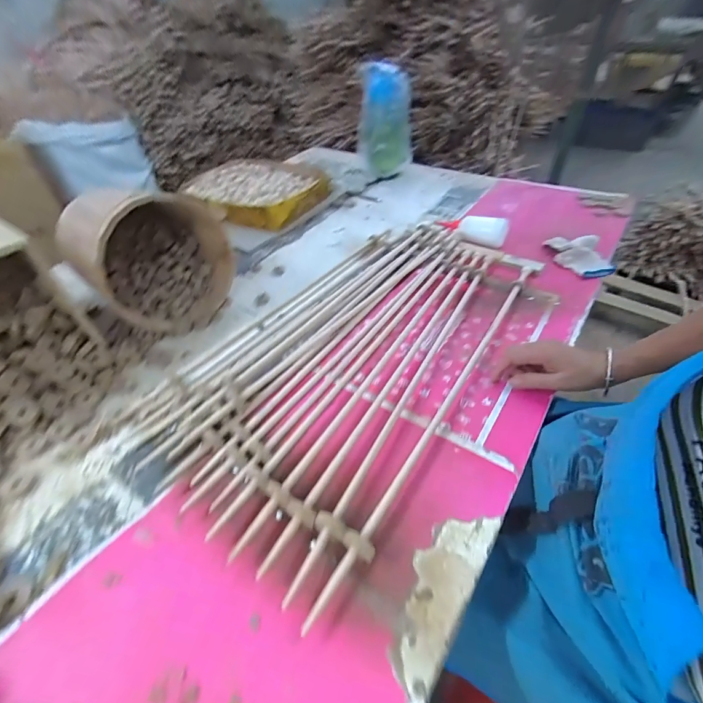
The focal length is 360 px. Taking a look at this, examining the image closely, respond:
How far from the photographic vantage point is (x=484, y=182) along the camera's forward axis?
3.446 ft

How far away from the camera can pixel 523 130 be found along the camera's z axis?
1982mm

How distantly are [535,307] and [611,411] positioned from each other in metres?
0.283

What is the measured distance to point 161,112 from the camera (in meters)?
2.093

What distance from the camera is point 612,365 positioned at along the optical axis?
17.88 inches

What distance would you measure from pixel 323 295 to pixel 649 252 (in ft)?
5.057

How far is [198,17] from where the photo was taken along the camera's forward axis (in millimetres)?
2087

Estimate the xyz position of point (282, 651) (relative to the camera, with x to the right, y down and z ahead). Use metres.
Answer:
(-0.063, 0.274, 0.330)

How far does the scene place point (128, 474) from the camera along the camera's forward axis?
47.2 cm

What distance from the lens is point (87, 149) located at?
184.2cm

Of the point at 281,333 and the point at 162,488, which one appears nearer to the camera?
the point at 162,488

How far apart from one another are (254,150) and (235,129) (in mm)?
184

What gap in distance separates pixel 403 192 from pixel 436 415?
0.785 metres

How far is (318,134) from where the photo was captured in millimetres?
1693

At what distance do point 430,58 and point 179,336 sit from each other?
1399 mm

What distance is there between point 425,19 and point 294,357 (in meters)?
1.484

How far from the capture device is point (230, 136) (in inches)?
92.94

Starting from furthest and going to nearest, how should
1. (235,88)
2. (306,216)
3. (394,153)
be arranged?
(235,88), (394,153), (306,216)

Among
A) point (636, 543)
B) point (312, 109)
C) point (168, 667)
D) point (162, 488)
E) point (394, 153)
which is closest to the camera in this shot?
point (636, 543)

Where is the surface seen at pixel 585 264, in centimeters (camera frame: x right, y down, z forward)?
(46.0, -17.0, 71.3)

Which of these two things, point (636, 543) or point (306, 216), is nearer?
point (636, 543)

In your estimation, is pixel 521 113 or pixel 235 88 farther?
pixel 235 88

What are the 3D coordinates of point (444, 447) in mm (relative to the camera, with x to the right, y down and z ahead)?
(120, 125, 469)
